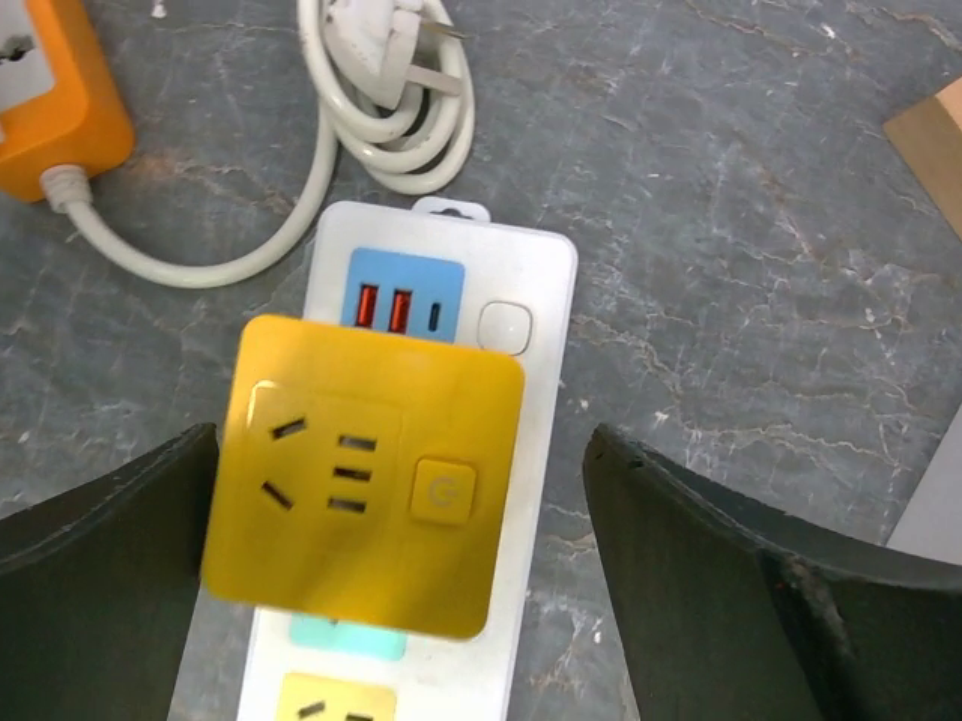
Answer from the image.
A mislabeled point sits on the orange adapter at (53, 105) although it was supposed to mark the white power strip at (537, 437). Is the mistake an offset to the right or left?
left

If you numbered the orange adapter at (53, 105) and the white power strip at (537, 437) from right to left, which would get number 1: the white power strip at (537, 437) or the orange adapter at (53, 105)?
the white power strip

